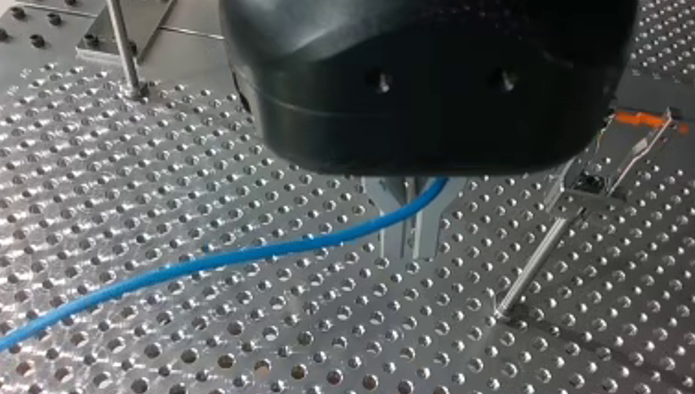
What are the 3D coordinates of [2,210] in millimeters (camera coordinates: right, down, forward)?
(-214, 9, 356)

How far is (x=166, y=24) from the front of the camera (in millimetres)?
488

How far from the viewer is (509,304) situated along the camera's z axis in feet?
1.094

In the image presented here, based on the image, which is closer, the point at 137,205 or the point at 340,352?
the point at 340,352

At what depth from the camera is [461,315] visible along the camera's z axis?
0.343 metres

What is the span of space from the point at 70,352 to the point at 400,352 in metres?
0.180

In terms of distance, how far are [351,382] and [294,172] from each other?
0.157 metres

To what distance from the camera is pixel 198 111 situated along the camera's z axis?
431 mm

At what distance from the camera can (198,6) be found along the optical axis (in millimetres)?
510

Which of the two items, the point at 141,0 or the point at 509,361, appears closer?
the point at 509,361

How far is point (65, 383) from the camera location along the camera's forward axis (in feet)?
0.964

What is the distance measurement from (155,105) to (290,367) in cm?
22.9

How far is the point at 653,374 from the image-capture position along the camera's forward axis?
33.2 centimetres

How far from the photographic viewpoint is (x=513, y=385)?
31.6cm

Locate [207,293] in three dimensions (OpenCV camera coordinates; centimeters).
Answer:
(-8.4, 5.8, 33.7)

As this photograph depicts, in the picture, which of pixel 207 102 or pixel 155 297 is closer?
pixel 155 297

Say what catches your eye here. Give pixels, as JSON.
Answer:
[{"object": "clip", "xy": [600, 173]}]

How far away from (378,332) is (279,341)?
0.191 ft
